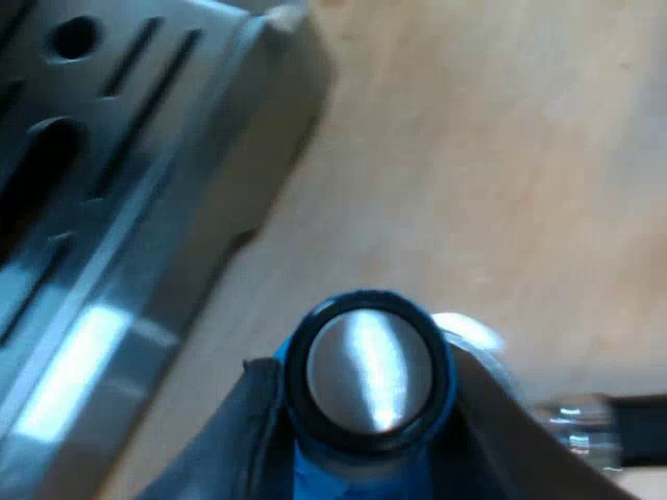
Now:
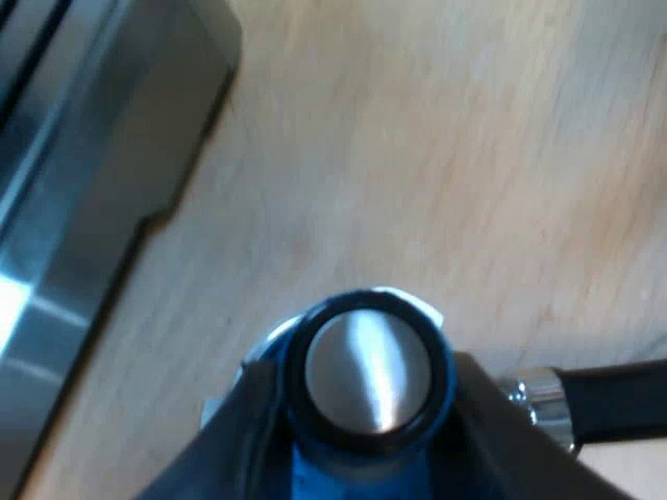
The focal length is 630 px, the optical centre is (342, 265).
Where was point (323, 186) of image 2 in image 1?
[395, 213]
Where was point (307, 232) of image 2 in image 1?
[379, 254]
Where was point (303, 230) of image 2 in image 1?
[375, 252]
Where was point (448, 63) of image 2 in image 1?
[519, 100]
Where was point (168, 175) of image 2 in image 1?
[258, 199]
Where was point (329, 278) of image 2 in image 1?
hidden
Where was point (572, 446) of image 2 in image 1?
[617, 468]
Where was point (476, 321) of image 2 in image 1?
[534, 345]
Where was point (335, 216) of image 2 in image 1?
[405, 240]
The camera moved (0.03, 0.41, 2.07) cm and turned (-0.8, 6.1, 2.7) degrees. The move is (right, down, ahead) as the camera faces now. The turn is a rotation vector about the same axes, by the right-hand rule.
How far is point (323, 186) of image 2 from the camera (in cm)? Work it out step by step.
In image 1: (395, 213)
Lens distortion: small
Without the rotation = (395, 213) rotated by (0.8, -6.1, -2.7) degrees = (325, 203)
Disparity in y = 203 - 186 = 17 px
Pixels from centre = 203 - 265 = -62 px
Depth = (focal length * move down - pixels from centre * move ahead) / disparity = (630 * 0.41 - (-62) * 2.07) / 17 = (258.3 - (-128.34)) / 17 = 386.64 / 17 = 22.7 cm
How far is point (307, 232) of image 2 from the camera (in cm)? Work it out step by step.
In image 1: (379, 254)
Lens distortion: small
Without the rotation = (379, 254) rotated by (0.8, -6.1, -2.7) degrees = (311, 245)
Disparity in y = 245 - 232 = 13 px
Pixels from centre = 245 - 265 = -20 px
Depth = (focal length * move down - pixels from centre * move ahead) / disparity = (630 * 0.41 - (-20) * 2.07) / 13 = (258.3 - (-41.4)) / 13 = 299.7 / 13 = 23.1 cm
